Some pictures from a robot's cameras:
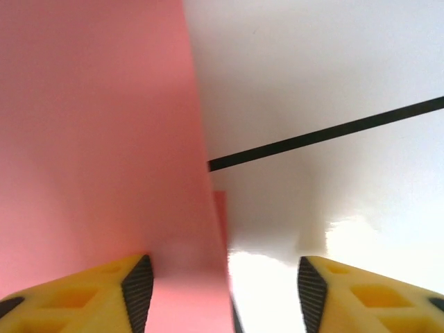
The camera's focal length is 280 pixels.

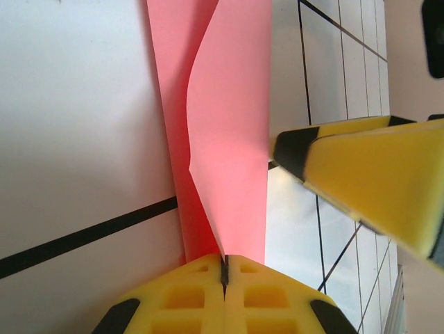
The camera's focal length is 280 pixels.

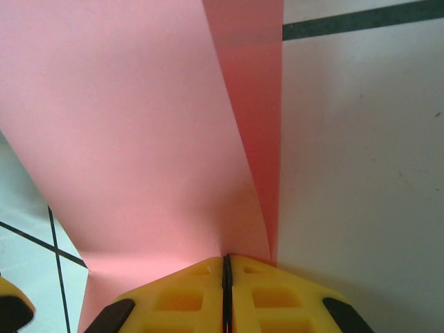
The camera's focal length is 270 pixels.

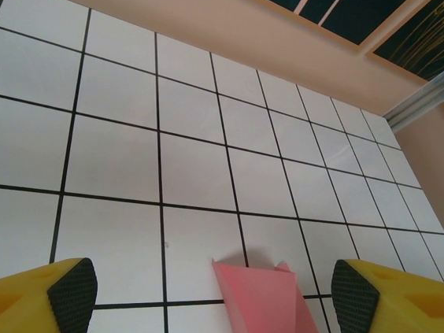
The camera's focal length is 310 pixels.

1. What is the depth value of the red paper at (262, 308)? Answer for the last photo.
32.7cm
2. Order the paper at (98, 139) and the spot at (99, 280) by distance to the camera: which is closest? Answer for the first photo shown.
The spot at (99, 280)
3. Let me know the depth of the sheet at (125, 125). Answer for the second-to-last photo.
10.7cm
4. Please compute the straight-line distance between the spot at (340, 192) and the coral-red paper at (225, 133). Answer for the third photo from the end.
4.2cm
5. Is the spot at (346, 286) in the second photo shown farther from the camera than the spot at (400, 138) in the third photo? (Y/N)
Y
